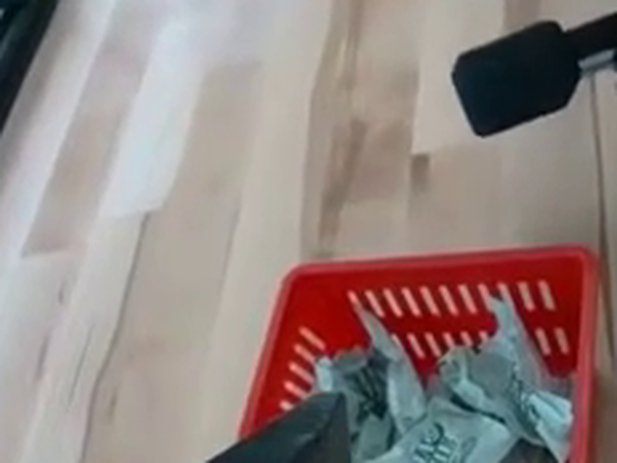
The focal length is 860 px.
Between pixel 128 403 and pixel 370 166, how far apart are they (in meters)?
0.150

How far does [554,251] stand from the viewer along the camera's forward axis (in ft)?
0.868

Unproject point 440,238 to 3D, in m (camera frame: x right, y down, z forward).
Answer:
(0.056, 0.003, 0.364)

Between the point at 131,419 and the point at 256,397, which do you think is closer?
the point at 256,397

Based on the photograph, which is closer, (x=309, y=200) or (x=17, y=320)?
(x=309, y=200)

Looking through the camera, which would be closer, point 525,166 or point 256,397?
point 256,397

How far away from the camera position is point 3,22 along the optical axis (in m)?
0.609

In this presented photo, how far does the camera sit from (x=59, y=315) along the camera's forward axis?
44.5 cm

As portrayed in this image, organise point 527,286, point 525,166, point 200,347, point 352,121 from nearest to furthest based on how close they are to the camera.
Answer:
point 527,286 → point 525,166 → point 200,347 → point 352,121

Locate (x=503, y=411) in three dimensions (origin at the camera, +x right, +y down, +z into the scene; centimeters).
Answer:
(6.1, 5.7, 26.4)

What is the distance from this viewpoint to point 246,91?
1.583 ft

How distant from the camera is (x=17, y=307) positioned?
462 mm

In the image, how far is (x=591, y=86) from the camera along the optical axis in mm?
374

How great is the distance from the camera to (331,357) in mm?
308

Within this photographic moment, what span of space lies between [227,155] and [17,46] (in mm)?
207

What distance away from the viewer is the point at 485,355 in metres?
0.288

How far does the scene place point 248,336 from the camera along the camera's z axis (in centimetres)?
38.2

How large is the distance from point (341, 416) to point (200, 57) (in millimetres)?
439

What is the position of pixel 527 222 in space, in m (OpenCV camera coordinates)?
(0.090, -0.004, 0.347)

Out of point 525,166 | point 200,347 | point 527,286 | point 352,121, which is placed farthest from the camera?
point 352,121

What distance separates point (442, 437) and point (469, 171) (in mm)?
149

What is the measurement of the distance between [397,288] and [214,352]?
0.117 meters
